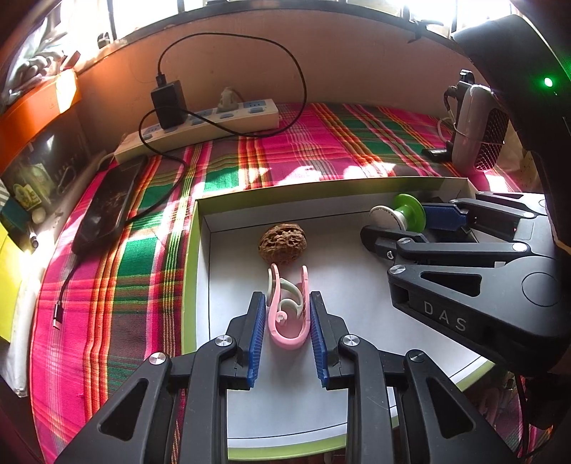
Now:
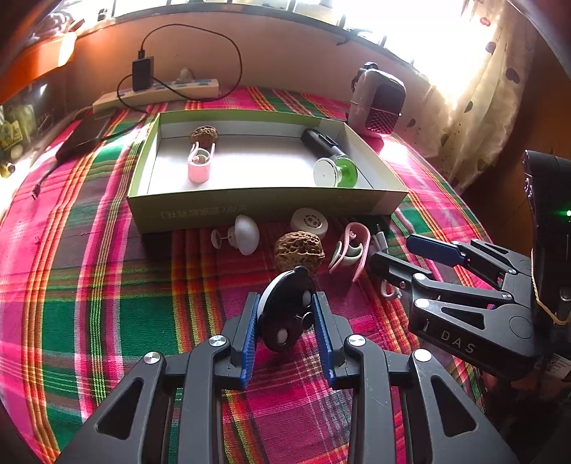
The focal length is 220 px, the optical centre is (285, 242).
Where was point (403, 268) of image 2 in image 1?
moved
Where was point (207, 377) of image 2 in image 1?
on the gripper
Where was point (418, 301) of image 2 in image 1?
moved
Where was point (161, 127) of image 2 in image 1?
[206, 219]
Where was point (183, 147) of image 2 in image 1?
[250, 255]
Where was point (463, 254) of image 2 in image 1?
moved
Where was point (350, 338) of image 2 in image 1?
on the gripper
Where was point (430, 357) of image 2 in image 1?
on the gripper
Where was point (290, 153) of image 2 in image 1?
hidden
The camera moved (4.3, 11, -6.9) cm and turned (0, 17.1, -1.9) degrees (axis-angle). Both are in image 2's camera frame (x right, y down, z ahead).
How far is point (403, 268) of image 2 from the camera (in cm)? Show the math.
In image 1: it moved, so can't triangulate
Depth by eye: about 13.4 cm
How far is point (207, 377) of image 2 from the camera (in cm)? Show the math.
In image 1: it moves with the camera, so can't triangulate
Depth by eye: about 5.7 cm
